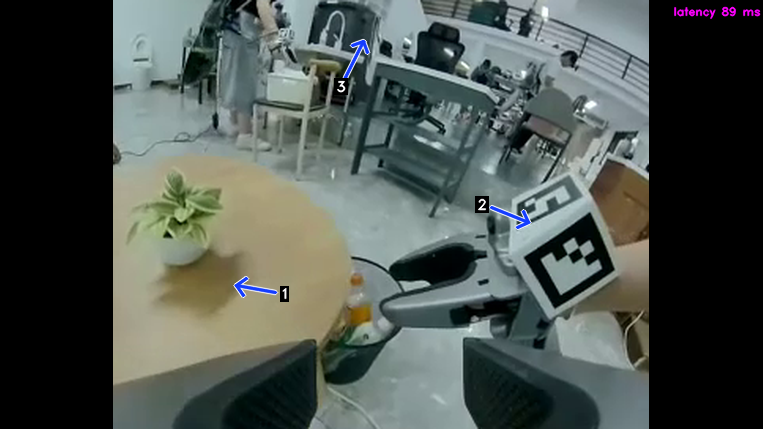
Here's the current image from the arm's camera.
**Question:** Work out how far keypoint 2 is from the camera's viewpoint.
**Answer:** 15cm.

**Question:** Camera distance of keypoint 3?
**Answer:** 204cm.

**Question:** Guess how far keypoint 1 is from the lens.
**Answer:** 21cm.

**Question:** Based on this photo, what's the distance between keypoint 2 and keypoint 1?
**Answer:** 26cm.

